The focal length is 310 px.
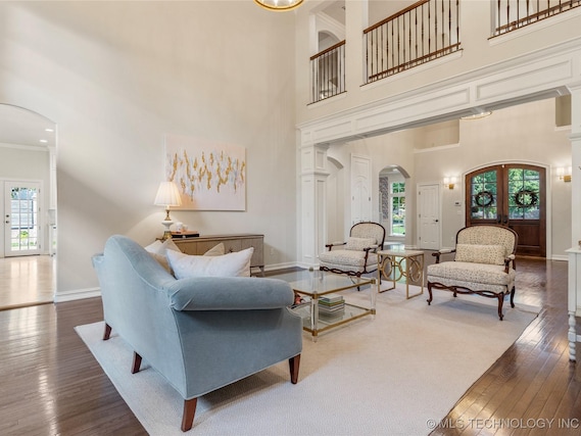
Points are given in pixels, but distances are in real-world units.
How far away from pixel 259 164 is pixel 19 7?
3.78 metres

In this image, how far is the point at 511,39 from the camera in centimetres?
380

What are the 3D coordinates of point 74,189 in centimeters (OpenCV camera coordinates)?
(-281, -37, 402)

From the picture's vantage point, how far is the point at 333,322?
291 centimetres

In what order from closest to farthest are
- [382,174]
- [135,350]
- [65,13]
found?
1. [135,350]
2. [65,13]
3. [382,174]

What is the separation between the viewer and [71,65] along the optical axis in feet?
13.1

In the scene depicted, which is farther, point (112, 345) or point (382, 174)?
point (382, 174)

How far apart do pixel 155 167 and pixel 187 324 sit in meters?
3.76

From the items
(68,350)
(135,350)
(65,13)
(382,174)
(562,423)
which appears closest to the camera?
(562,423)

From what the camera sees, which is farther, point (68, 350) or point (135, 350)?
point (68, 350)

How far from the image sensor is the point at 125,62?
4.40m

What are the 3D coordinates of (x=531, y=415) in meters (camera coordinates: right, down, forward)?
(1.31, 1.07, 1.72)

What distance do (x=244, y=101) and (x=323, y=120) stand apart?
1516 mm

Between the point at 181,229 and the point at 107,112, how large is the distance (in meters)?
1.88

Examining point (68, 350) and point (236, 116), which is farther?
point (236, 116)

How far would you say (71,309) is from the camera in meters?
3.57

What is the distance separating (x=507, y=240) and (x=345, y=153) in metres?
4.64

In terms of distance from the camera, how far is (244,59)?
571cm

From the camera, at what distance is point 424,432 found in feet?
5.18

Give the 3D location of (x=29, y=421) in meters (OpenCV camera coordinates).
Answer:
(-1.40, 1.09, 1.65)

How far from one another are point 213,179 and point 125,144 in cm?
142

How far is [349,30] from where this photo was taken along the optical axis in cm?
556

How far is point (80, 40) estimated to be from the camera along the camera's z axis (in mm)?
4059
